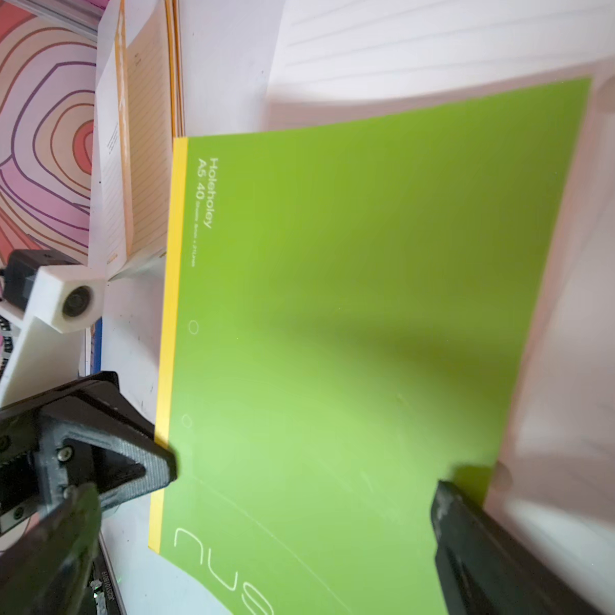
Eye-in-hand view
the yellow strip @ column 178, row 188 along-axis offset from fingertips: 11 centimetres
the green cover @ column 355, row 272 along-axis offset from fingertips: 5 centimetres
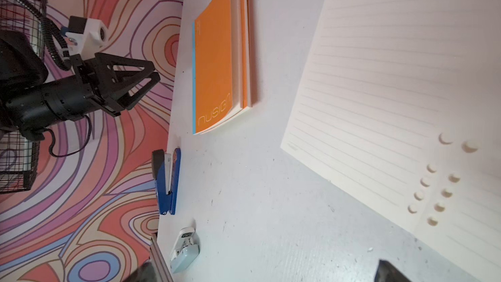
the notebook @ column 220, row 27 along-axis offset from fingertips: 34 centimetres
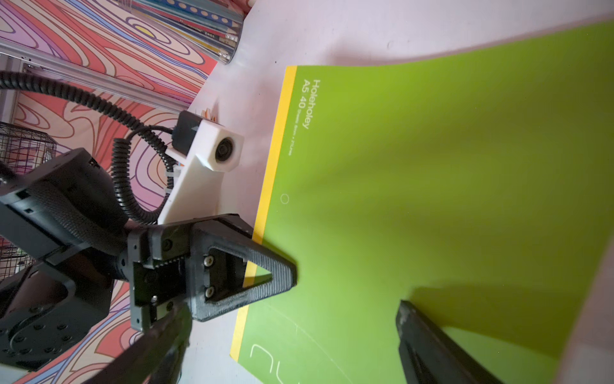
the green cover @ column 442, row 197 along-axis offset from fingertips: 2 centimetres
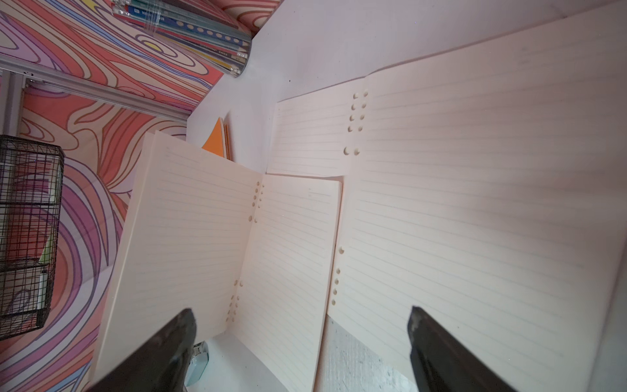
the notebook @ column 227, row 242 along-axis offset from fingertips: 18 centimetres
